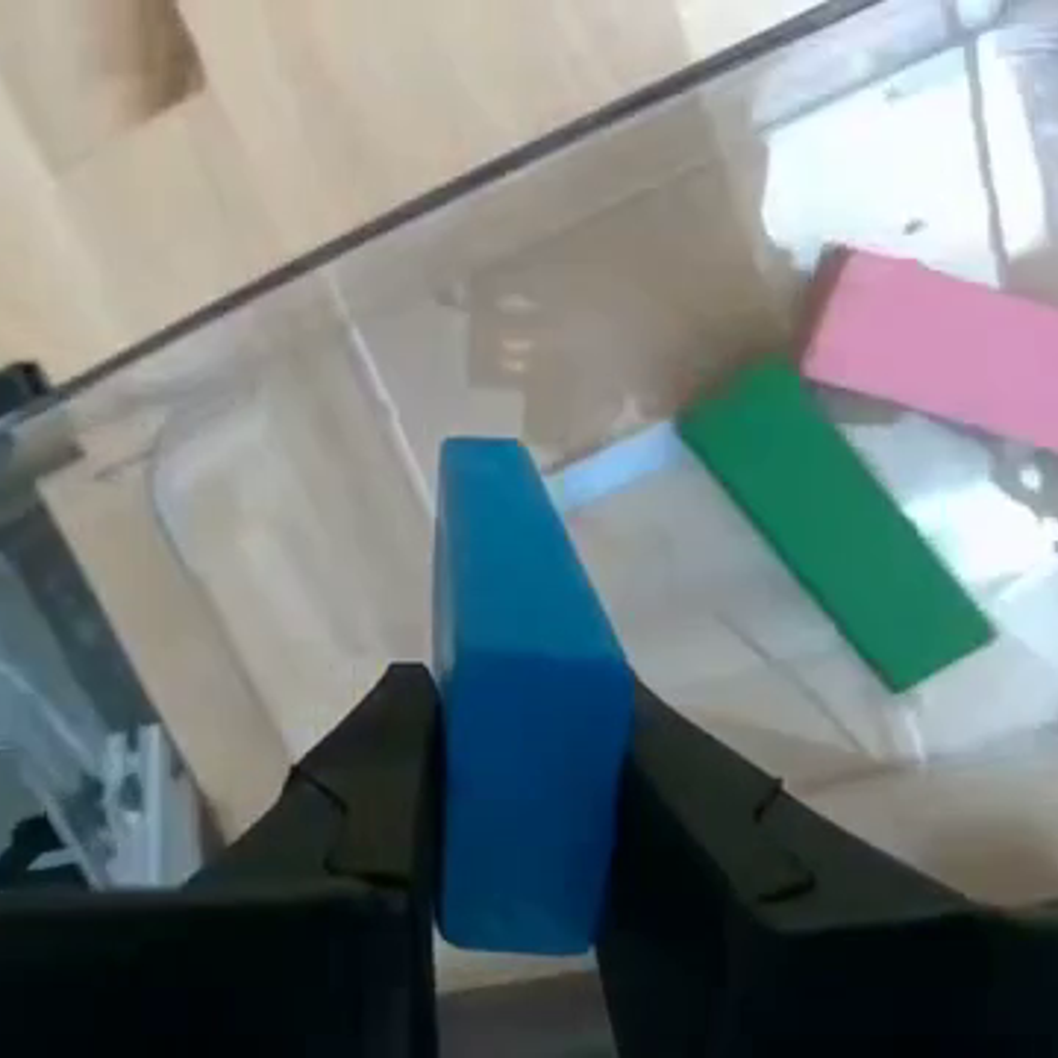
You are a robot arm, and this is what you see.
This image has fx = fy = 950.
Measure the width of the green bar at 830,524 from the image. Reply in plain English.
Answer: In reality, the green bar at 830,524 is 2.4 cm wide.
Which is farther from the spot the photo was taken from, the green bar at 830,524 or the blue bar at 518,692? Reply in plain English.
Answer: Depth comparison of the green bar at 830,524 and the blue bar at 518,692: the farther is the green bar.
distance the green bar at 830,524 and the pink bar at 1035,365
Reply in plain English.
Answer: A straight line from the green bar at 830,524 to the pink bar at 1035,365 would be 4.6 cm long.
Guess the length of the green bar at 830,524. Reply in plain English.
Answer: At full length, the green bar at 830,524 measures close to 7.5 cm.
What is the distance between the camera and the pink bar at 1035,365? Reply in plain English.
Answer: From where the picture was taken, the pink bar at 1035,365 is about 17.3 cm away.
